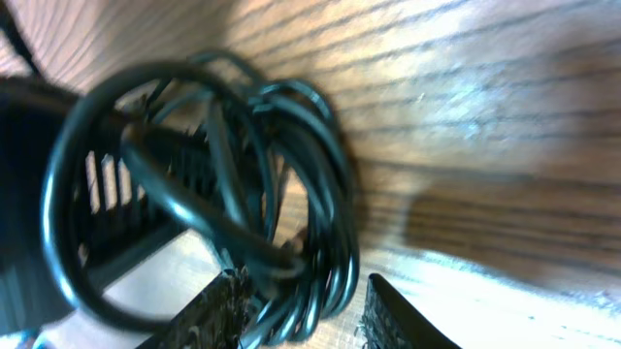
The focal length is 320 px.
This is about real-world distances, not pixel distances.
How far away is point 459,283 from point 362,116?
0.06m

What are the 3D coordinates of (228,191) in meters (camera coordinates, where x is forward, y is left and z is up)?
(0.092, 0.023, -0.005)

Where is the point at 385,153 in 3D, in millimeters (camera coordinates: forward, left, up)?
(103, -25, 6)

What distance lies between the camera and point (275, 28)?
0.377 ft

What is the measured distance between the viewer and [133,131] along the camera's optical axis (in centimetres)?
8.4

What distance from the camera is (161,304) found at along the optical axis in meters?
0.24

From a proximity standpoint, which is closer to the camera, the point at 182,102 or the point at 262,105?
the point at 262,105

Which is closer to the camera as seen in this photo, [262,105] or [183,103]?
[262,105]

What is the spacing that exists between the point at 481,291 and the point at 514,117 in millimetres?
54

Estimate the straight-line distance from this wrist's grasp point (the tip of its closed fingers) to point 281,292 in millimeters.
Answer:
13

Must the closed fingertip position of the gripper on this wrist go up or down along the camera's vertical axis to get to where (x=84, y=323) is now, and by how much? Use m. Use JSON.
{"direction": "down", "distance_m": 0.163}

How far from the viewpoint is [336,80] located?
0.349 feet

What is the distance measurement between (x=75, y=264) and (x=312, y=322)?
75mm

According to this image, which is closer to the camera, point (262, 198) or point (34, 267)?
point (34, 267)

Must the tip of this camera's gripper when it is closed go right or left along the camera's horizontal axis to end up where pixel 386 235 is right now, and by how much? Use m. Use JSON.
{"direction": "right", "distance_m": 0.028}

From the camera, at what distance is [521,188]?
83mm

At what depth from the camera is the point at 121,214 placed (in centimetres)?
10.4

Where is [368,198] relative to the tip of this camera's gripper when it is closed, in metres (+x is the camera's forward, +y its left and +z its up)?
(0.016, -0.022, 0.026)

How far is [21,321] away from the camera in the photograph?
0.08m

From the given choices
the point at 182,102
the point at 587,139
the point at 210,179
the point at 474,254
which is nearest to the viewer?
the point at 587,139

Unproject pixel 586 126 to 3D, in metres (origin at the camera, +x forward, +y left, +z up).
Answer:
(0.072, -0.065, 0.011)

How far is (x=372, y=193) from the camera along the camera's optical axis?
11.0 cm

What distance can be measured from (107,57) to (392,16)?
0.590ft

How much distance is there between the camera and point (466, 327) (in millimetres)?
103

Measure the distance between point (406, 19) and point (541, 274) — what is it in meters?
0.08

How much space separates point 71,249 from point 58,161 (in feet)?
0.07

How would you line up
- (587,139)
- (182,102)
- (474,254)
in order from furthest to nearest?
(182,102)
(474,254)
(587,139)
